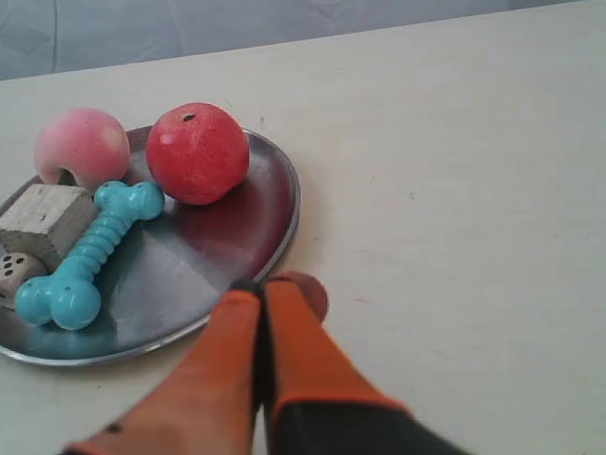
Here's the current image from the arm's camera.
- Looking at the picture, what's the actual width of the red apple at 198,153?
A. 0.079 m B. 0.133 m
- A. 0.079 m
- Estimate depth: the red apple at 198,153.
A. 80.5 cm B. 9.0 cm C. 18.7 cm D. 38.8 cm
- D. 38.8 cm
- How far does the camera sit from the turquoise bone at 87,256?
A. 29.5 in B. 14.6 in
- B. 14.6 in
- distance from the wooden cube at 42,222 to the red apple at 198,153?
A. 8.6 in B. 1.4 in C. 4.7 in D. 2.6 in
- C. 4.7 in
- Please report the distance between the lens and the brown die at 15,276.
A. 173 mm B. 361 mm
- B. 361 mm
